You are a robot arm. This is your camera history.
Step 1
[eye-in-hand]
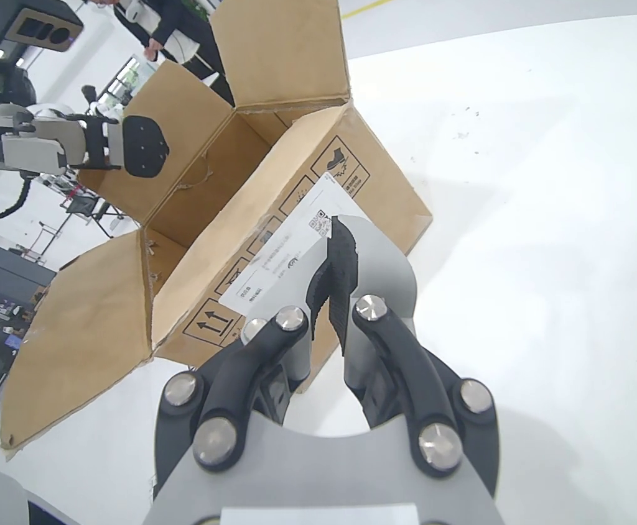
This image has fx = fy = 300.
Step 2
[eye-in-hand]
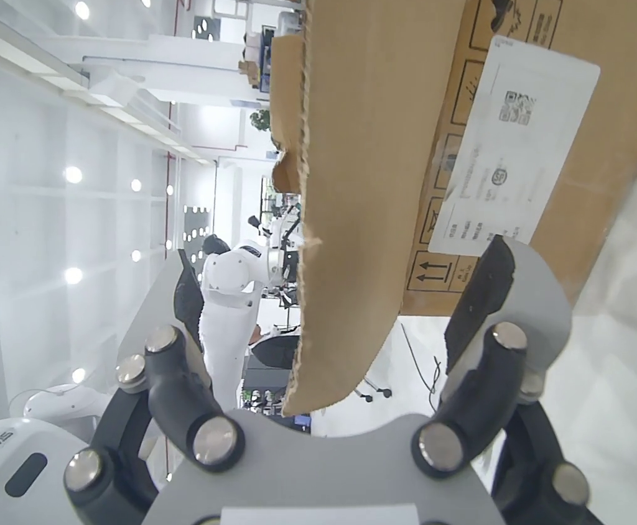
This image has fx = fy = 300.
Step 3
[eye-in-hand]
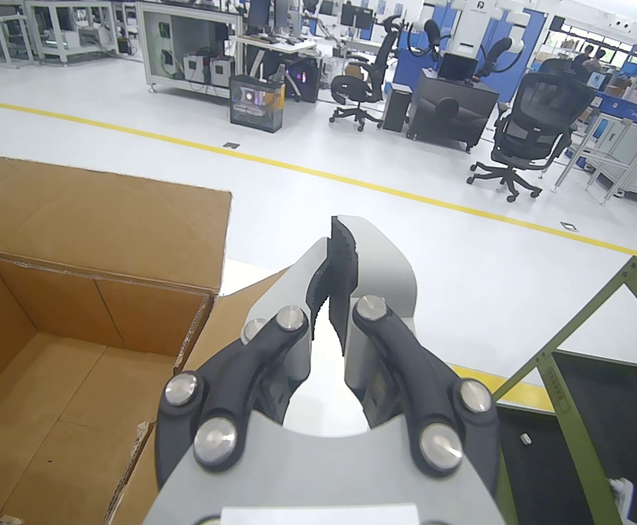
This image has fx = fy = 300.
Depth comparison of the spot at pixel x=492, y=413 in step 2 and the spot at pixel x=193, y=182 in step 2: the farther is the spot at pixel x=193, y=182 in step 2.
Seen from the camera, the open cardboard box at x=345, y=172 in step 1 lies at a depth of 23.2 centimeters.
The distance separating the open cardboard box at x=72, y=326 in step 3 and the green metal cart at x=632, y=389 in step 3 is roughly 125.0 centimeters.
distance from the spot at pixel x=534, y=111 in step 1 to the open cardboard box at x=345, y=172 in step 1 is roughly 21.9 centimeters
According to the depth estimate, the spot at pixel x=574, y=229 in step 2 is 18.8 centimeters from the camera.
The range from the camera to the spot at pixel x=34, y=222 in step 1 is 420.1 centimeters.
